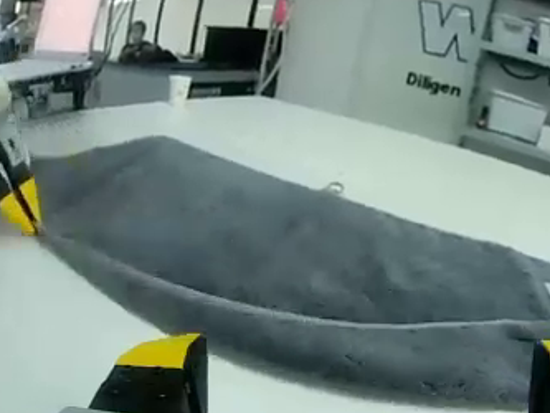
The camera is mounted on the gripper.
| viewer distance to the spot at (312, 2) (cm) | 266.2 |
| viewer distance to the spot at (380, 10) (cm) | 245.0 |
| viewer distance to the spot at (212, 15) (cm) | 407.6 |
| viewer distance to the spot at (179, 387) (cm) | 7.7 |
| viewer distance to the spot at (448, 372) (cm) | 19.9 |
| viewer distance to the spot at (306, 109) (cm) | 120.6 |
